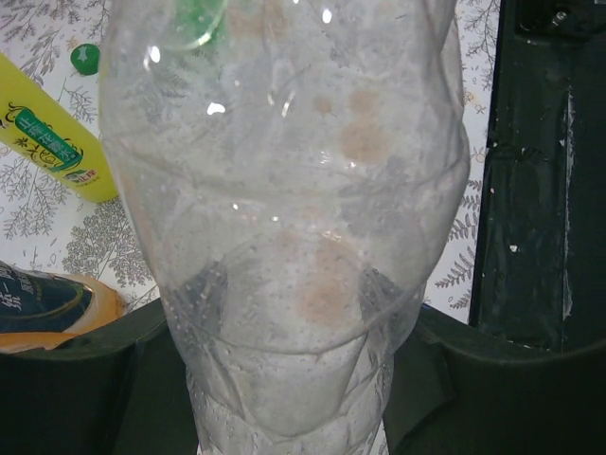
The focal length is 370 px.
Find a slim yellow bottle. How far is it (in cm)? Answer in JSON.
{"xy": [39, 128], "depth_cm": 23.4}
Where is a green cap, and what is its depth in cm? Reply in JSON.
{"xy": [85, 56], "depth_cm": 36.5}
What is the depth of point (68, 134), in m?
0.26
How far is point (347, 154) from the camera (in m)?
0.07
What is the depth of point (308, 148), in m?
0.07
